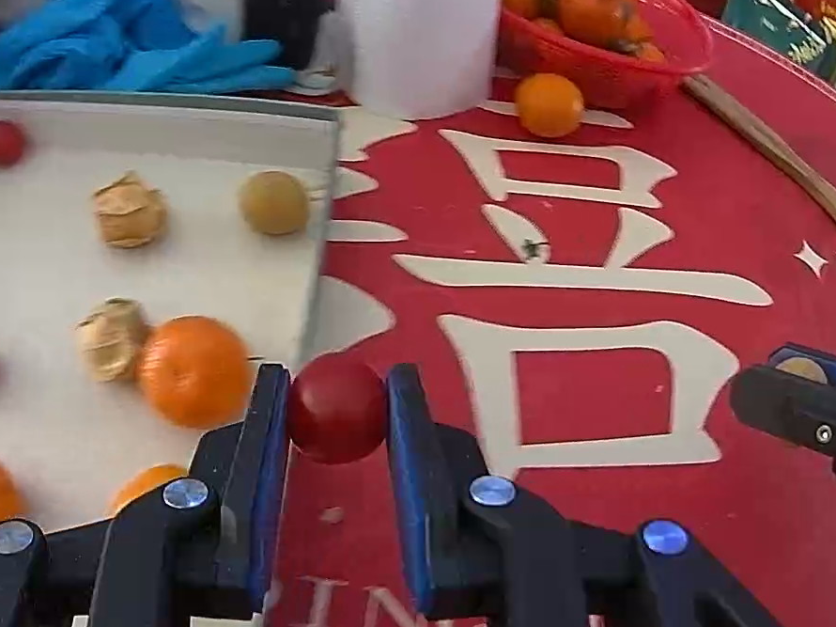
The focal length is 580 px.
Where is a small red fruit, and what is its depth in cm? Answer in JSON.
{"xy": [337, 410], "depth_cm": 10.7}
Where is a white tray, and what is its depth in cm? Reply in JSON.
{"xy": [21, 274], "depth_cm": 22.1}
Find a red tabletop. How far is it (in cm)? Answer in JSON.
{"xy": [631, 349], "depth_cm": 20.8}
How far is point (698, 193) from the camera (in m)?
0.271
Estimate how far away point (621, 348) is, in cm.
20.8
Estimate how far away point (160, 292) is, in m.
0.219
